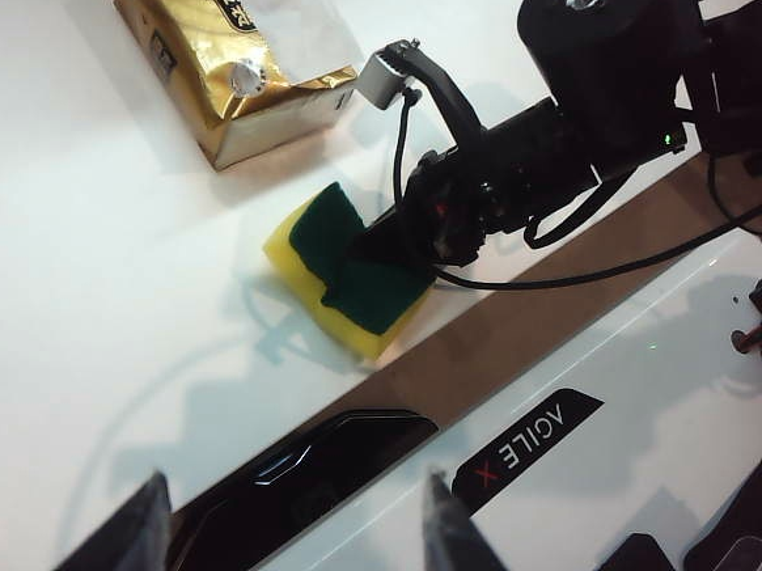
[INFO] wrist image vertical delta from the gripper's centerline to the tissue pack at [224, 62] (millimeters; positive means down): -11
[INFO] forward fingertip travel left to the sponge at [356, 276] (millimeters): 251
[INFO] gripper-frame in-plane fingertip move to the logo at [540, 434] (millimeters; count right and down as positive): +133, +222
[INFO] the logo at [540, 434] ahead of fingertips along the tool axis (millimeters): 234
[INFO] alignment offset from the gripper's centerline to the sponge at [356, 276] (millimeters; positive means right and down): +8, +108
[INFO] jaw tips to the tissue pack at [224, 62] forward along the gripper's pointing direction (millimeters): 295
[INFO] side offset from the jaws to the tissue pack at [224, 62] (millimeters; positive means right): -69
